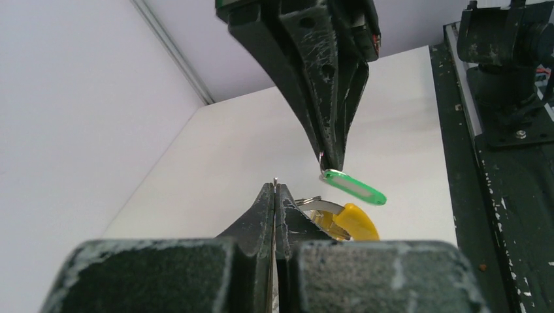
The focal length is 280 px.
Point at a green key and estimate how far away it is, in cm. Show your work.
Position in the image: (335, 177)
Endpoints: (322, 172), (385, 202)
Size in pixels = sqrt((385 - 322)**2 + (202 - 172)**2) = 70 px
Real size ~ 5.0 cm
Depth = focal length * real size / size in pixels = 280 * 5.0 / 70 = 20.0 cm
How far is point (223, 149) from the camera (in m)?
0.683
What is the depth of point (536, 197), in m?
0.300
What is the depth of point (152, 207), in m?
0.635
